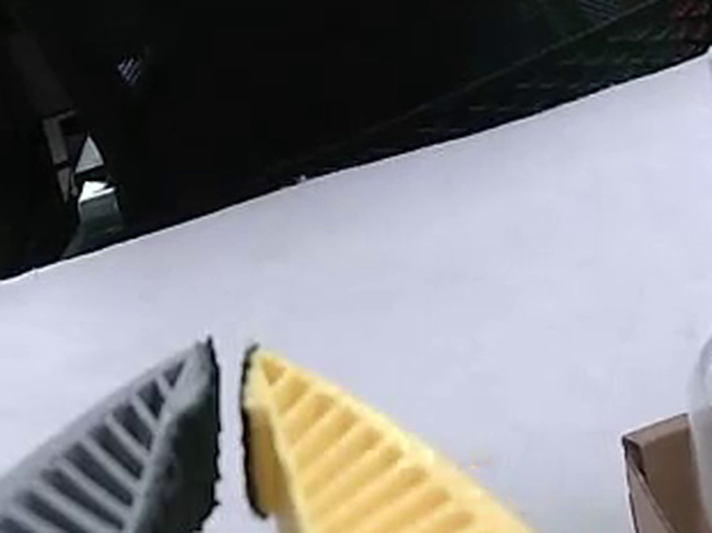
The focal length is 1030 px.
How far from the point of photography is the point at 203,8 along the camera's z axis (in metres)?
0.555

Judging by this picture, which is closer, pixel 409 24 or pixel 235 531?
pixel 235 531

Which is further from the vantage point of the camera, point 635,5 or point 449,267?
point 635,5

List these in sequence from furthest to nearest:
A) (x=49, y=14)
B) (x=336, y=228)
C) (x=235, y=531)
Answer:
(x=49, y=14) → (x=336, y=228) → (x=235, y=531)

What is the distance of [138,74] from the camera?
22.93 inches

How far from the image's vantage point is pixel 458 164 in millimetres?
426

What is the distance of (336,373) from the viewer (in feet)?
1.139

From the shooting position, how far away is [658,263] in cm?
35.6

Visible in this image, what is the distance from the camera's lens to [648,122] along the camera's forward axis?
16.49 inches

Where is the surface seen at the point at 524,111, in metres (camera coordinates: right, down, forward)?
(0.105, -0.097, 0.649)

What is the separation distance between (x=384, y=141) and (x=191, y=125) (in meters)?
0.120

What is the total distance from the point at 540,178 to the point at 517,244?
0.135 feet

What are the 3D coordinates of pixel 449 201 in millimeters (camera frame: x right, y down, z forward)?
(36, -26, 408)

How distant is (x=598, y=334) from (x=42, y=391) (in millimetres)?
192

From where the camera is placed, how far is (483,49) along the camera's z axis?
0.617 meters

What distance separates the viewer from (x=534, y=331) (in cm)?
34.3

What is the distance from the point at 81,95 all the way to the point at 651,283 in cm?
36.1

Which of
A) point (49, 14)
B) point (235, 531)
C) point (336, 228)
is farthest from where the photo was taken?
point (49, 14)

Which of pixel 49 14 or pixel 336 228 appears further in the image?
pixel 49 14

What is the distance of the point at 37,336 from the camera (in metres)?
0.393

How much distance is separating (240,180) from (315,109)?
0.068m

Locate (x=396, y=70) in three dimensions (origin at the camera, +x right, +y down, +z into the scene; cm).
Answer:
(2.4, -11.7, 61.4)

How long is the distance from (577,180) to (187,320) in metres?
0.157
